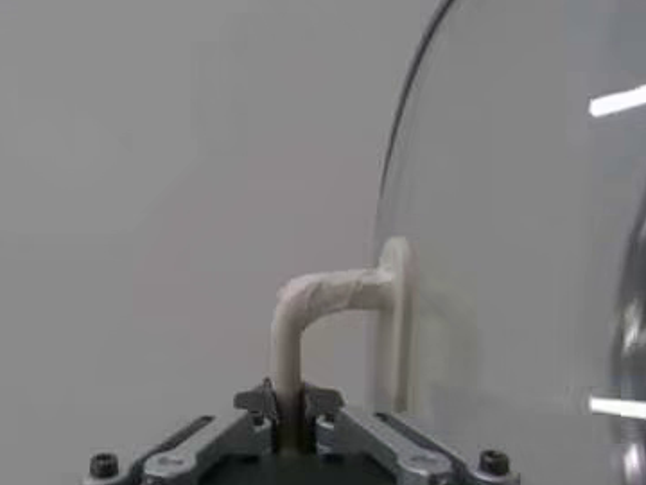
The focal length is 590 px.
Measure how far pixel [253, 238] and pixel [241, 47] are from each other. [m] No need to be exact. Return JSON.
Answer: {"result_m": 0.20}
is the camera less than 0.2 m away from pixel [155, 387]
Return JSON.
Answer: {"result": false}
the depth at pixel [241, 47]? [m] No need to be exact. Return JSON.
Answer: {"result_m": 0.60}
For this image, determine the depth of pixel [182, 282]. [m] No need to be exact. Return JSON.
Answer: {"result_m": 0.54}
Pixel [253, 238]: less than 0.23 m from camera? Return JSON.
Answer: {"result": false}
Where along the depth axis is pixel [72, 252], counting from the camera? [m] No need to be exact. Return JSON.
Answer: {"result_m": 0.55}
